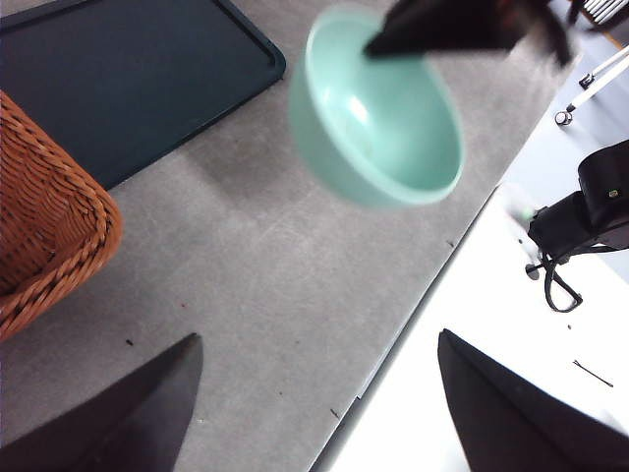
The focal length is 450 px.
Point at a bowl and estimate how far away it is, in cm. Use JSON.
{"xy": [394, 118], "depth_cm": 34.8}
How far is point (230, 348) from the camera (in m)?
0.331
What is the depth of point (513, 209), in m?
0.537
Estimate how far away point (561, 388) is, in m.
0.451
